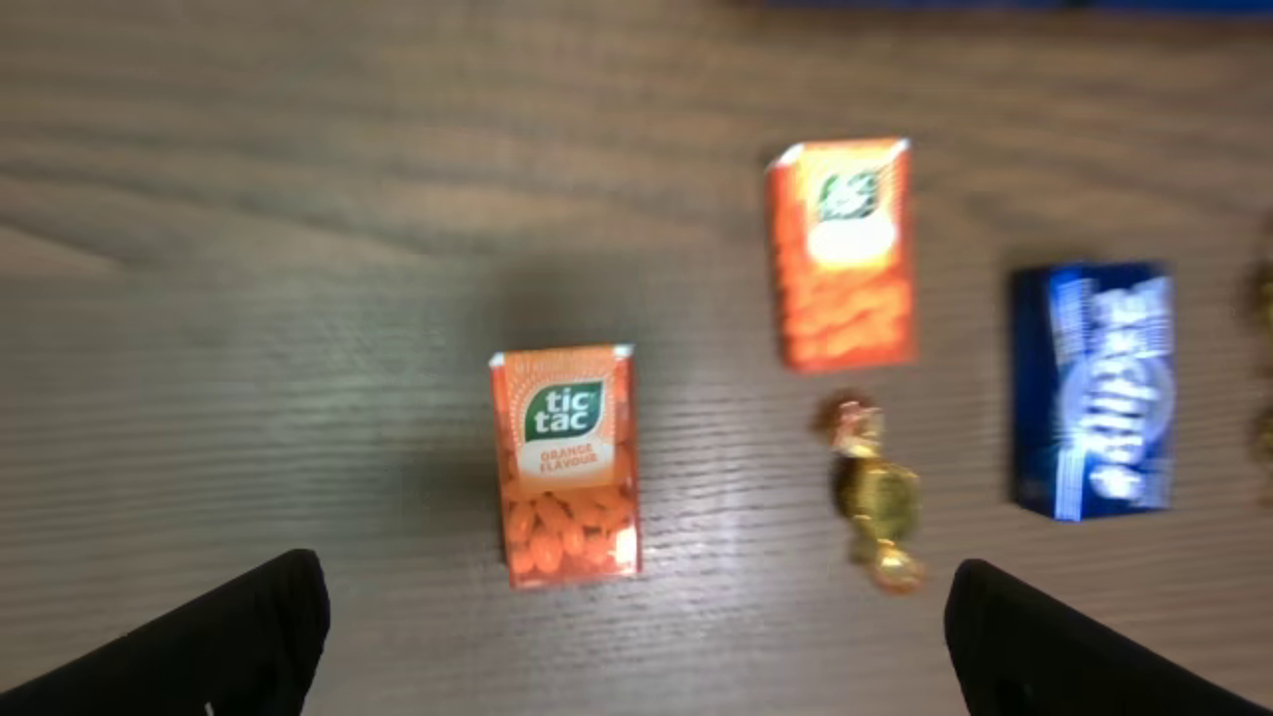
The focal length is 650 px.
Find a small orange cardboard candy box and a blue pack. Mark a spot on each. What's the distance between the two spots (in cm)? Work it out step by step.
Small orange cardboard candy box: at (563, 388), depth ≈ 17.0 cm
Blue pack: at (1094, 364), depth ≈ 18.7 cm
Difference in the image plane ≈ 15.4 cm
Depth difference = 18.7 - 17.0 = 1.7 cm
Straight-line distance = √(difference in the image plane² + depth difference²) = √(15.4² + 1.7²) = 15.5 cm
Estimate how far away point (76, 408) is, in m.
0.165
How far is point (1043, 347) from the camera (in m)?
0.194
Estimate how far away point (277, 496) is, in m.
0.173
